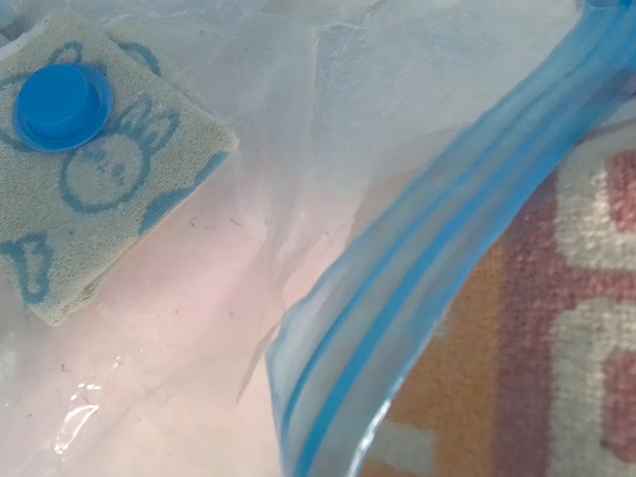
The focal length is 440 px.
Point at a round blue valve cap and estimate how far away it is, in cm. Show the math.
Pixel: (62, 109)
Edge pixels: (63, 64), (63, 150)
Size in pixels = 150 - 64 = 86 px
Real size ≈ 4.4 cm
Distance = focal length · real size / size in pixels = 440 · 4.4 / 86 = 22.5 cm
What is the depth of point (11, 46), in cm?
24.1
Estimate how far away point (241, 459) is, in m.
0.28
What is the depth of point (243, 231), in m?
0.30
